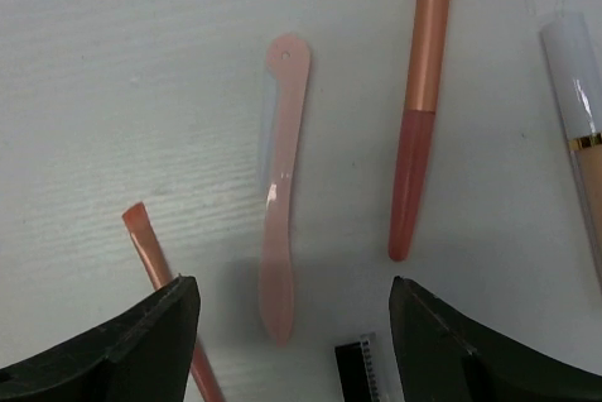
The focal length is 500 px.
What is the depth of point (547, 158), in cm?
16.9
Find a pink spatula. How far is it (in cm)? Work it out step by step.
Position in the image: (282, 190)
Edge pixels: (279, 343), (289, 34)
Span in the image = sqrt((289 - 279)**2 + (343 - 34)**2) = 309 px
Actual span ~ 10.6 cm
Distance from the camera = focal length * actual span / span in the image = 500 * 10.6 / 309 = 17.2 cm
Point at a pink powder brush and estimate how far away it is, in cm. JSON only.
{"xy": [423, 82], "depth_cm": 16.4}
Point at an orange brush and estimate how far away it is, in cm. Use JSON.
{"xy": [213, 395], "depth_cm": 17.5}
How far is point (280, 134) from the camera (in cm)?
17.0
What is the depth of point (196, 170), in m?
0.172
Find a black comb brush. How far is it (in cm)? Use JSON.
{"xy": [362, 378], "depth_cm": 17.3}
